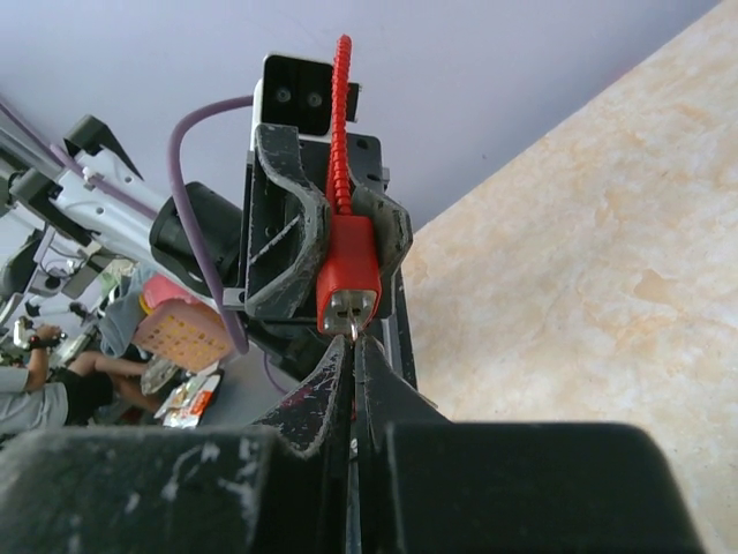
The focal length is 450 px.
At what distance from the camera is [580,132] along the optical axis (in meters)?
0.570

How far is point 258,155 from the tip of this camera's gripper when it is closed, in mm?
117

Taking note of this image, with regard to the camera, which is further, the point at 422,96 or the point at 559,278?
the point at 422,96

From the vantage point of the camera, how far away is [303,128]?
26.9 centimetres

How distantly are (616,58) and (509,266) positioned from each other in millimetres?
369

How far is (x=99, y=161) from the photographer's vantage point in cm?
37.8

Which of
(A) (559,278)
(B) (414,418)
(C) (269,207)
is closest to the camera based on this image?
(B) (414,418)

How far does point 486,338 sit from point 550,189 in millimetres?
210

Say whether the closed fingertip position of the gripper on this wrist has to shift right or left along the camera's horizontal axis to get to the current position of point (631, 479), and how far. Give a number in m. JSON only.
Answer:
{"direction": "right", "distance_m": 0.022}

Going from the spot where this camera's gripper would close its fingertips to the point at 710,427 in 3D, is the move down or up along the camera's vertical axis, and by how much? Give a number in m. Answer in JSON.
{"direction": "down", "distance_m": 0.073}

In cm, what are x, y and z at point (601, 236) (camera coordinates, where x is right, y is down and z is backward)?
(22.9, -4.4, -44.2)

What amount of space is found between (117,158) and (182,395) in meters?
0.593

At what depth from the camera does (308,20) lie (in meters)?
0.592

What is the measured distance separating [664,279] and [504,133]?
395 mm

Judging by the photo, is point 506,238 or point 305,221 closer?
point 305,221

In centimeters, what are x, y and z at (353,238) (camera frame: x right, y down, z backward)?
(-0.5, -1.4, -15.4)

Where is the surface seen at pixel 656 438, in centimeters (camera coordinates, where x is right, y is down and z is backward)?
(19.3, 10.6, -30.0)

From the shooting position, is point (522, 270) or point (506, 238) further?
point (506, 238)

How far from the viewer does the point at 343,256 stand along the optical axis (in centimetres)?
14.9

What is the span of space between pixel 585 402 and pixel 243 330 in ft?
0.880

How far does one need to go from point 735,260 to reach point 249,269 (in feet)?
1.163

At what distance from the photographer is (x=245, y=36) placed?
23.70 inches

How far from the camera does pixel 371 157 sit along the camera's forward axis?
0.767 feet

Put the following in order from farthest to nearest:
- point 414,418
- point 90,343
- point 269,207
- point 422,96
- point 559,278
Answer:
point 90,343, point 422,96, point 559,278, point 269,207, point 414,418

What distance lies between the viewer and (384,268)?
15.6 cm

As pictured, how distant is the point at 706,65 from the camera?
1.589 ft

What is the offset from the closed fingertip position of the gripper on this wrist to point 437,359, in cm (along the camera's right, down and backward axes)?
(8.0, 6.7, -35.1)
